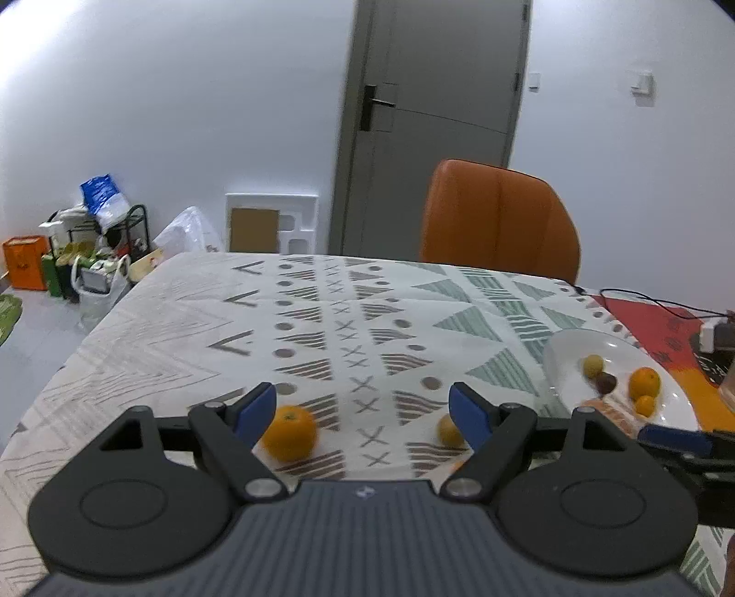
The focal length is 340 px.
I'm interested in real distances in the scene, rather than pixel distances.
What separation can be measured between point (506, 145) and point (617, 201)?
82.4 cm

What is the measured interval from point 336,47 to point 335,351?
1536mm

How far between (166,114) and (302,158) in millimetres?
746

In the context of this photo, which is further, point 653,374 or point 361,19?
point 361,19

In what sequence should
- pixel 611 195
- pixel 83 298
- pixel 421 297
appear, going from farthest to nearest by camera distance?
1. pixel 83 298
2. pixel 611 195
3. pixel 421 297

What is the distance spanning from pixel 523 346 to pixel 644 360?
0.538 ft

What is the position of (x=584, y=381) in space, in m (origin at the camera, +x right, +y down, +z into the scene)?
(0.236, 0.081, 0.306)

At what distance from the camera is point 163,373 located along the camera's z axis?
9.90 inches

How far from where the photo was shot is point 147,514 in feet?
0.15

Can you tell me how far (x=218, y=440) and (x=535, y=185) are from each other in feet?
3.05

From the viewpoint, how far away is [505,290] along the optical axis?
484 mm

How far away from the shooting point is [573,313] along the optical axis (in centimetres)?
44.6

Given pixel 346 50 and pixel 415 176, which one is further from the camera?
pixel 415 176

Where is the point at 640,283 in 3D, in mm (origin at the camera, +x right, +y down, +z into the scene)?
(868, -74, 814)

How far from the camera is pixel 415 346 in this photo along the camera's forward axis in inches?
13.04

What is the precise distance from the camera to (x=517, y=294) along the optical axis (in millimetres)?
472

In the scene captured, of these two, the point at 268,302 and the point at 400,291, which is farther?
the point at 400,291

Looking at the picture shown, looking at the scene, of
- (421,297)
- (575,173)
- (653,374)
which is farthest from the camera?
(575,173)

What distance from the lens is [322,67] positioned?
4.191 feet

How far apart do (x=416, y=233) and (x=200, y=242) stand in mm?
1075

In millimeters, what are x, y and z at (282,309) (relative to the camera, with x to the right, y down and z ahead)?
(-89, 3, 366)

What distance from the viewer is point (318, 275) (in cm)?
44.5

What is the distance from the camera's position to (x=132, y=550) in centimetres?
3.5
